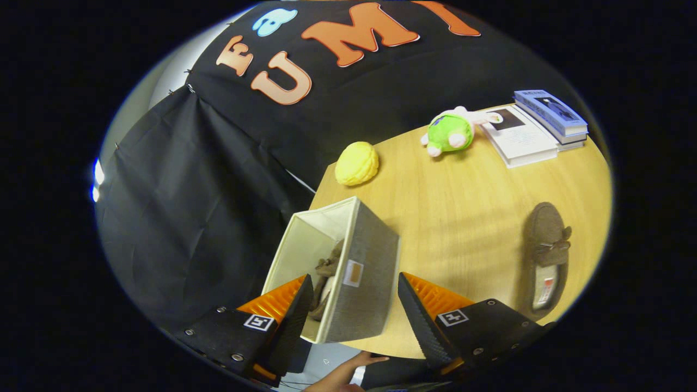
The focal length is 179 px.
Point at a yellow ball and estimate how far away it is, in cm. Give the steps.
Pixel: (356, 163)
Edges: (334, 168), (379, 159)
Apparent size = √((379 - 334)² + (168 - 159)²) = 46 px
Real size ≈ 15.3 cm
Depth = focal length · real size / apparent size = 179 · 15.3 / 46 = 59.5 cm
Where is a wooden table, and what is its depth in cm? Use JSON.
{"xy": [463, 217], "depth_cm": 31.6}
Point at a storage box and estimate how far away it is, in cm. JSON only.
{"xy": [348, 272], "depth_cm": 21.4}
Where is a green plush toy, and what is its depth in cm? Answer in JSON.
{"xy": [452, 132], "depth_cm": 33.8}
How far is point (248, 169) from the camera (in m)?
0.91
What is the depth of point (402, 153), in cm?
57.6
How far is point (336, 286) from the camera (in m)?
0.19
